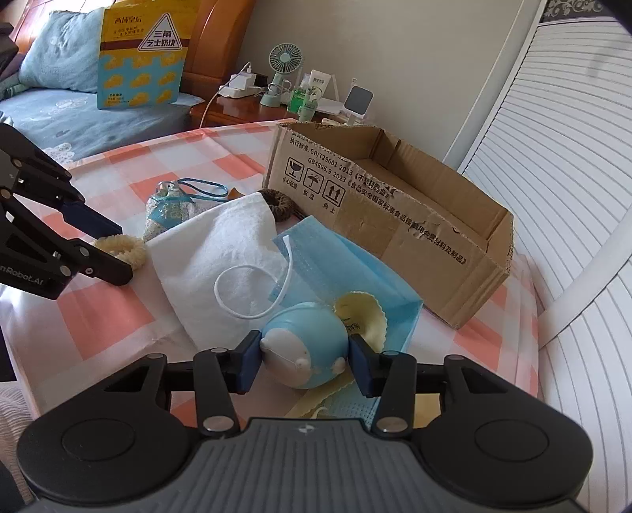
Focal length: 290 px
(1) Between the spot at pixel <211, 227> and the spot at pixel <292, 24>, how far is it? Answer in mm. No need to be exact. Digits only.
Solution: 991
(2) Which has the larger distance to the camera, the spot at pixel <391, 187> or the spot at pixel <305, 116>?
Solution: spot at pixel <305, 116>
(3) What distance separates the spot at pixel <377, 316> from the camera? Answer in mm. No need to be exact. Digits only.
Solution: 160
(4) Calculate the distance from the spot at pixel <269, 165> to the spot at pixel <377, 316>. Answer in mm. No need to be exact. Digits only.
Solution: 204
